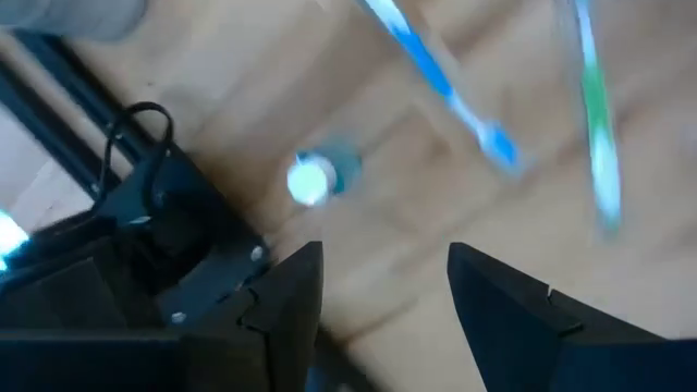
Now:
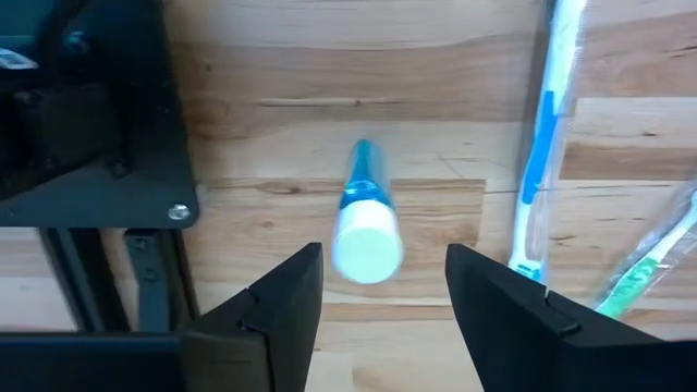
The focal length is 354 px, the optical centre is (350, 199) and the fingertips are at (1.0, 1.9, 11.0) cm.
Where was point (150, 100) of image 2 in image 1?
[208, 203]
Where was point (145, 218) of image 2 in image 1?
[244, 268]
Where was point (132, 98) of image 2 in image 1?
[200, 208]
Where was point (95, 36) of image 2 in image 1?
[168, 189]
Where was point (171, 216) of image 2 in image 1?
[253, 258]
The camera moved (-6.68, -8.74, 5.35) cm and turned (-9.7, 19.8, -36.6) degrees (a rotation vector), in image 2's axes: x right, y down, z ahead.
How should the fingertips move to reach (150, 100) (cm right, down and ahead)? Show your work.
Same point in image 1: (208, 203)
Lens distortion: small
Corrected for the turn = (208, 203) rotated by (9.7, -19.8, 36.6) degrees = (92, -15)
Disparity in y = -15 - 100 = -115 px
Pixels from centre = -15 - 199 = -214 px
Depth = (focal length * move down - pixels from centre * move ahead) / disparity = (354 * (-8.74) - (-214) * 5.35) / (-115) = (-3093.96 - (-1144.9)) / (-115) = -1949.06 / (-115) = 16.9 cm
Right of the camera = (x - centre x) * depth / focal length = (150 - 350) * 16.9 / 354 = -9.5 cm
Down from the camera = (y - centre y) * depth / focal length = (100 - 199) * 16.9 / 354 = -4.7 cm
From the fingertips = (right, down, depth) - fingertips = (-9.5, -4.7, 16.9) - (1.0, 1.9, 11.0) = (-10.5, -6.6, 5.9) cm
Would closing now pinch that exact spot? no
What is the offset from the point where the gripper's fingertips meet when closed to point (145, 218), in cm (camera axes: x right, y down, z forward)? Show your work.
Same point in image 1: (244, 268)
Lens distortion: small
Corrected for the turn = (244, 268) rotated by (9.7, -19.8, 36.6) degrees = (91, 83)
Disparity in y = 83 - 218 = -135 px
Pixels from centre = 83 - 199 = -116 px
Depth = (focal length * move down - pixels from centre * move ahead) / disparity = (354 * (-8.74) - (-116) * 5.35) / (-135) = (-3093.96 - (-620.6)) / (-135) = -2473.36 / (-135) = 18.3 cm
Right of the camera = (x - centre x) * depth / focal length = (145 - 350) * 18.3 / 354 = -10.6 cm
Down from the camera = (y - centre y) * depth / focal length = (218 - 199) * 18.3 / 354 = 1.0 cm
From the fingertips = (right, down, depth) - fingertips = (-10.6, 1.0, 18.3) - (1.0, 1.9, 11.0) = (-11.6, -0.9, 7.3) cm
Would closing now pinch that exact spot? no
